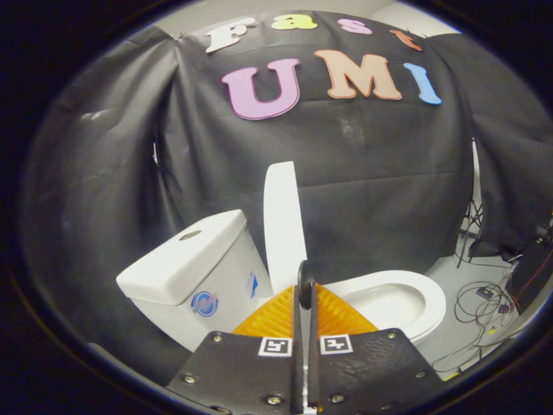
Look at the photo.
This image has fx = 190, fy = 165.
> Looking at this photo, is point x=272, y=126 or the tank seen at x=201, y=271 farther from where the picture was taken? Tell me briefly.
The farther one is point x=272, y=126.
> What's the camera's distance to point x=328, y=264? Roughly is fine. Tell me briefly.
Close to 791 millimeters.
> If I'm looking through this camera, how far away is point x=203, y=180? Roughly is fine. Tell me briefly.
Roughly 732 millimeters from the viewpoint.
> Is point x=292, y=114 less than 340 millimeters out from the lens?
Nope.
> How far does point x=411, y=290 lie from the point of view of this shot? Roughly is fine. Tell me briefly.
Roughly 383 millimeters.
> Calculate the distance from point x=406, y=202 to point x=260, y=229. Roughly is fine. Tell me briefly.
Approximately 655 millimeters.
